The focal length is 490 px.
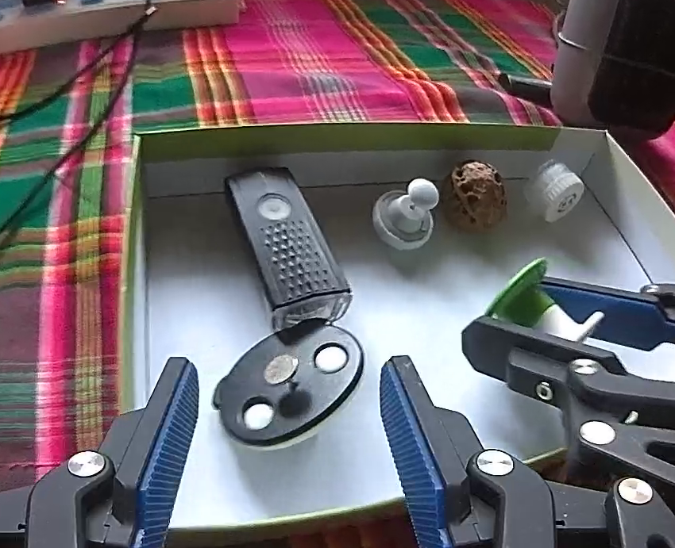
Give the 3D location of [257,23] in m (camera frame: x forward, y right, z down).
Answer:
(0.334, -0.058, -0.191)

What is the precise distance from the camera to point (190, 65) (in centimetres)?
27.7

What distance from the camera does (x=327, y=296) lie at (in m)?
0.156

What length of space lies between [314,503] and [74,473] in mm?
81

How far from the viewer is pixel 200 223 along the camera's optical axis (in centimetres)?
19.4

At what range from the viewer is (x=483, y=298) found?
0.635ft

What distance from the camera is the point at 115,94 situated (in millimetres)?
249

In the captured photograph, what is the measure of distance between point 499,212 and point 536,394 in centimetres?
9.8

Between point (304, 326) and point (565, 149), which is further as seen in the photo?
point (565, 149)

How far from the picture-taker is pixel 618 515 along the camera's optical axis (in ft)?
0.211

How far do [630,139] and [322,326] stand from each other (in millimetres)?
290

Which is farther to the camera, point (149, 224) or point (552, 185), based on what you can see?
point (552, 185)

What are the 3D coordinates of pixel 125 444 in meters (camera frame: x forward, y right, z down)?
(0.082, -0.039, 0.033)

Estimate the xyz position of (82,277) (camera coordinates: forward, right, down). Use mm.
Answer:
(170, -98, 3)

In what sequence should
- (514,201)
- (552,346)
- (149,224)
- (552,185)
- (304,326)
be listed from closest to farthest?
(552,346) < (304,326) < (149,224) < (552,185) < (514,201)

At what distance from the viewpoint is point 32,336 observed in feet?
0.496

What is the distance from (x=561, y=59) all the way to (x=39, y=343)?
32.7 cm

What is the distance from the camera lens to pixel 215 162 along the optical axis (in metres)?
0.192

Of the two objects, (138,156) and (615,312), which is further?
(138,156)

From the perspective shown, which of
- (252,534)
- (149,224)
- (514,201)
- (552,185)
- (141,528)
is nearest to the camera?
(141,528)

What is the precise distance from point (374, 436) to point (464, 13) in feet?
1.388

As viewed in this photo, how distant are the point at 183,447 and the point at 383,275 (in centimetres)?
11.2

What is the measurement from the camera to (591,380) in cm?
10.7
